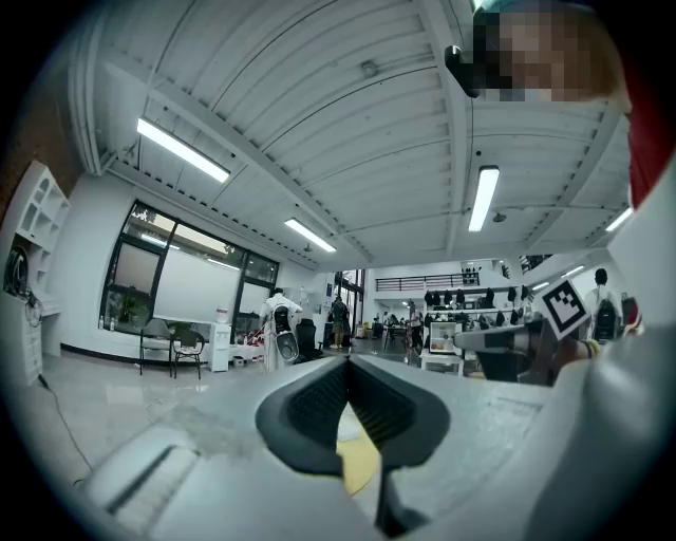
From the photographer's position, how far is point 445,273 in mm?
5287

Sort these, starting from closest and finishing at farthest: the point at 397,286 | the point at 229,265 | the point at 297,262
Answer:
1. the point at 229,265
2. the point at 297,262
3. the point at 397,286

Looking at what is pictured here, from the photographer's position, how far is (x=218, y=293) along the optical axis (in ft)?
9.041

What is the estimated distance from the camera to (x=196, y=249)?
2407 millimetres

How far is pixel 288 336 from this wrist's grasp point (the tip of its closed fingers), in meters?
2.431

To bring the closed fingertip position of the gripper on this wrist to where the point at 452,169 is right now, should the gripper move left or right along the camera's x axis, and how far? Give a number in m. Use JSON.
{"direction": "right", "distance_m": 1.191}

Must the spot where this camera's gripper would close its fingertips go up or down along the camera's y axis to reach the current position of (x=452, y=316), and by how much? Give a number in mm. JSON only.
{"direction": "down", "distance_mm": 587}

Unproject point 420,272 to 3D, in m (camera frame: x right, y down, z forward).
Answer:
(2.900, -0.028, 5.369)

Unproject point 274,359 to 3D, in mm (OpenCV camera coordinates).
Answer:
(-1026, 1349, 2182)

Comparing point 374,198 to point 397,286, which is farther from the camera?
point 397,286

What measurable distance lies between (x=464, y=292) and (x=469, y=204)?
1476 mm

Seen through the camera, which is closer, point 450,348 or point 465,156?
point 465,156

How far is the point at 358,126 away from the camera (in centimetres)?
112.4

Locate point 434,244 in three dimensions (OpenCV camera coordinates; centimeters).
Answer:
(199.9, -60.1, 306.1)

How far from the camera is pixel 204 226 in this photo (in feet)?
7.994

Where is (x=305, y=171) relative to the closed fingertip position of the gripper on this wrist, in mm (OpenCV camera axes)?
(-418, -1257, 1570)

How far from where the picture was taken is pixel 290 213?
252.9 centimetres

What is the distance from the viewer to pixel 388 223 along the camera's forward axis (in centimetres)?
237.1

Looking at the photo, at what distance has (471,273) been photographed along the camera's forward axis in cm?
537.9

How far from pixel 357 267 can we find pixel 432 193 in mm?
2609

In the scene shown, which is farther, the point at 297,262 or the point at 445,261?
the point at 297,262

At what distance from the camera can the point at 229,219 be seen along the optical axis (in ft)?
8.749

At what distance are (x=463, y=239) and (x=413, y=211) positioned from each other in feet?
4.795

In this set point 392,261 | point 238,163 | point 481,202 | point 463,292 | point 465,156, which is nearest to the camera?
point 465,156

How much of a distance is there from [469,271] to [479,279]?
51.5 centimetres

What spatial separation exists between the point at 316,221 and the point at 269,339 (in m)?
2.110

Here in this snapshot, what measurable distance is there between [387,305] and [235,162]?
5.571m
